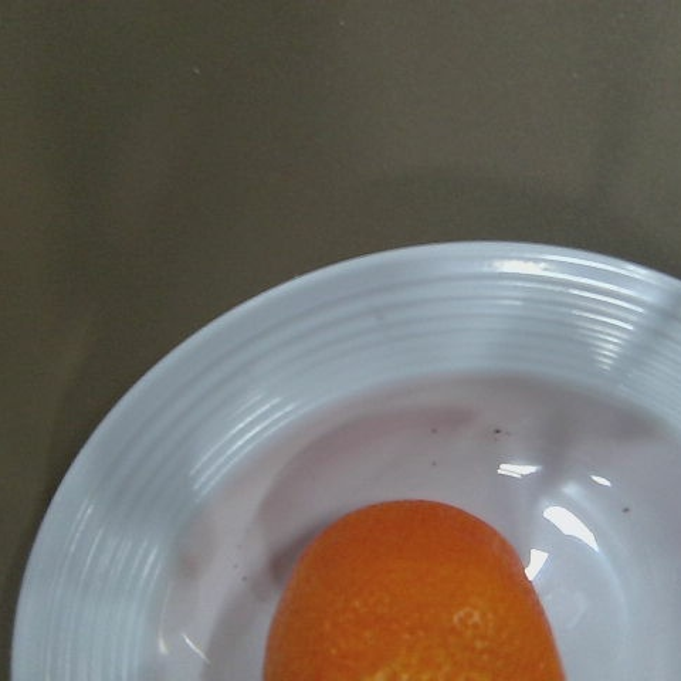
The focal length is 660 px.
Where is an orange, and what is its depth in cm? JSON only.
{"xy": [410, 598], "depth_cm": 13.5}
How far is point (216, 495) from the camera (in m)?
0.16
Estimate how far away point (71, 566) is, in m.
0.15
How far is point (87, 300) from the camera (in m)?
0.18
